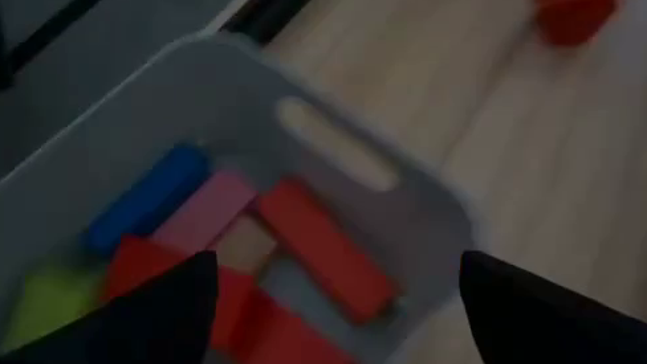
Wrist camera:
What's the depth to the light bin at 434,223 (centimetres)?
15.8
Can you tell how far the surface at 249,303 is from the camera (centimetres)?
17.4
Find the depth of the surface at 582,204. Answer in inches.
9.5
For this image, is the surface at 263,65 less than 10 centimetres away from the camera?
no
